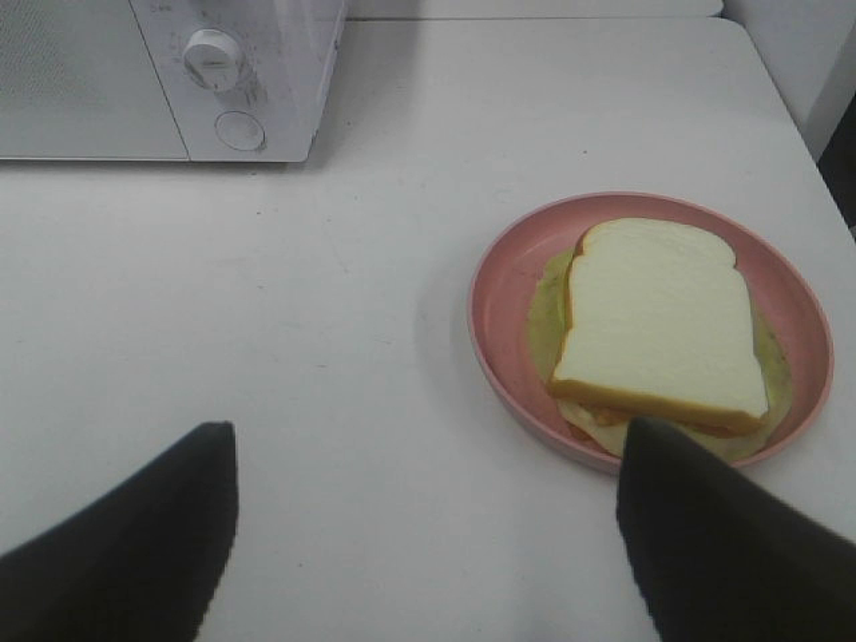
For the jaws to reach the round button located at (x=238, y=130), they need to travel 0.13m to the left, 0.01m up and 0.41m forward.
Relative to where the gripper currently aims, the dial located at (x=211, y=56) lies 0.13m to the left and 0.06m up.
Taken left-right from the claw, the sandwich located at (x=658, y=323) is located 0.13m to the right.
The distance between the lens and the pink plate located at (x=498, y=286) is 0.44m.
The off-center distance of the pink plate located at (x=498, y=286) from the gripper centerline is 0.05m to the right.
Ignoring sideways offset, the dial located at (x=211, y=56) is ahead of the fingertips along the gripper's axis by 0.36m.
